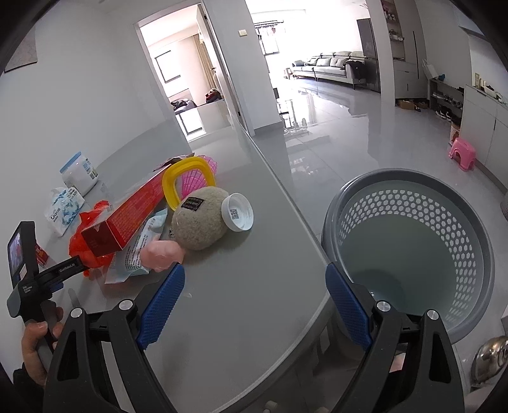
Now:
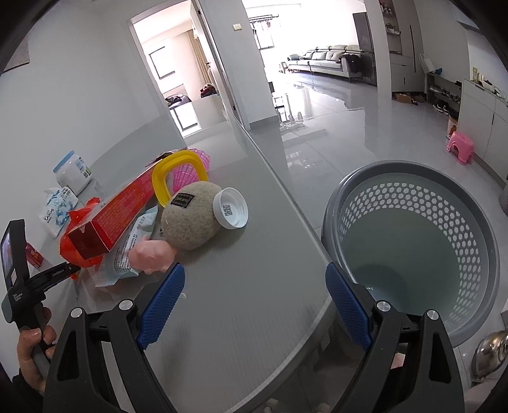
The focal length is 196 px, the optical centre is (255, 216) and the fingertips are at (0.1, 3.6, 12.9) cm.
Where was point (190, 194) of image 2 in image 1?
[200, 198]
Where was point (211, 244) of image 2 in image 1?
[218, 245]
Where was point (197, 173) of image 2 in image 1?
[205, 179]
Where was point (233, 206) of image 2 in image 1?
[239, 211]
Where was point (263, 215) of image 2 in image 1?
[267, 219]
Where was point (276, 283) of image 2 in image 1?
[278, 283]
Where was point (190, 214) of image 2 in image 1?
[200, 217]
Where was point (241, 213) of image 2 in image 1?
[246, 217]
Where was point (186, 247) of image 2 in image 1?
[196, 247]
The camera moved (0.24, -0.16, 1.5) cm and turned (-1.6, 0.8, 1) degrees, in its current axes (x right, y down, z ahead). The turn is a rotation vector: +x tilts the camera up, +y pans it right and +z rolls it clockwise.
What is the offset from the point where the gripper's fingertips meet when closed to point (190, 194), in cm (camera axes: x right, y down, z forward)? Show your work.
Match in image 1: (200, 198)
Lens distortion: small
Without the rotation = (200, 198) rotated by (1.6, -0.8, -1) degrees = (197, 193)
Shift in x = 197 - 190 = 7 px, too small to triangulate
Depth ~ 18.6 cm
Right of the camera ~ -6.4 cm
Down from the camera ~ -2.2 cm
From the fingertips = (right, down, depth) - fingertips = (-6.4, -2.2, 18.6) - (0.1, 3.6, 12.9) = (-6.5, -5.8, 5.7) cm
Between the fingers? no
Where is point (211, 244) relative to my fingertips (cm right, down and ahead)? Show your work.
Match in image 1: (218, 245)
Lens distortion: small
Without the rotation = (218, 245) rotated by (1.6, -0.8, -1) degrees = (216, 240)
Shift in x = 216 - 211 = 5 px, too small to triangulate
Depth ~ 19.6 cm
Right of the camera = (x - centre x) * depth / focal length = (211 - 255) * 19.6 / 196 = -4.4 cm
Down from the camera = (y - centre y) * depth / focal length = (244 - 216) * 19.6 / 196 = 2.8 cm
From the fingertips = (right, down, depth) - fingertips = (-4.4, 2.8, 19.6) - (0.1, 3.6, 12.9) = (-4.5, -0.8, 6.7) cm
Between the fingers? no
